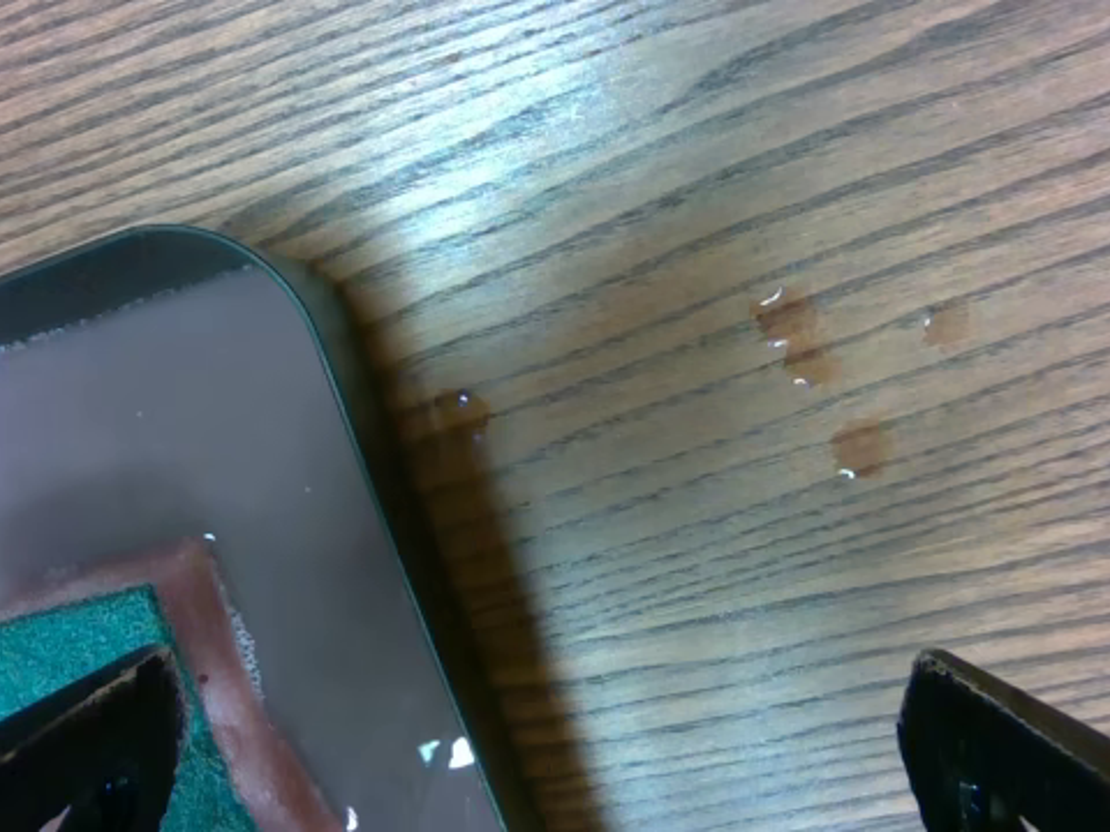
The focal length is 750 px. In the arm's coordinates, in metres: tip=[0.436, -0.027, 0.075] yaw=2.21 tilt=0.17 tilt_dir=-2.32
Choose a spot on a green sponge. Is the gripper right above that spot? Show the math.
Green sponge: pixel (3, 666)
Spot straight below the gripper: (551, 475)
Error right in the image ~ -0.124 m
Error up in the image ~ -0.041 m
Image right, in the arm's axes = (cos(yaw), sin(yaw)) = (cos(2.21), sin(2.21)) = (-0.597, 0.803)
Image up, in the arm's axes = (-sin(yaw), cos(yaw)) = (-0.803, -0.597)
Move = error right * image right + error up * image up = -0.124 * (-0.597, 0.803) + (-0.041) * (-0.803, -0.597) = (0.107, -0.075) m
Target = tip + move = (0.436, -0.027) + (0.107, -0.075) = (0.543, -0.102) m
Distance to move = sqrt(0.107**2 + (-0.075)**2) = 0.131 m
Lined up (within 0.02 m)? 0.131 >= 0.02, so no
